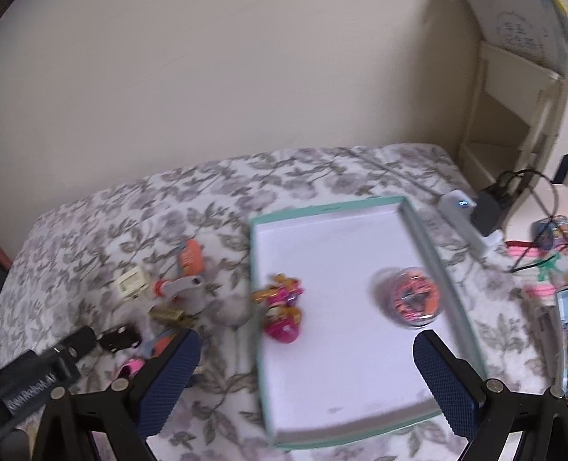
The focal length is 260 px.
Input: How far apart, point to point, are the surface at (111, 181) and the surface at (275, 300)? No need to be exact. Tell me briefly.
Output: 59 cm
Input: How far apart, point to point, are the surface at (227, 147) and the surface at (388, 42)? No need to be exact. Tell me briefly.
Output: 40 cm
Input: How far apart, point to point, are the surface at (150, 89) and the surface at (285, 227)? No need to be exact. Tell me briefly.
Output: 41 cm
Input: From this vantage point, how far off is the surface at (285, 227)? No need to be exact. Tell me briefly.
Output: Roughly 37 cm.
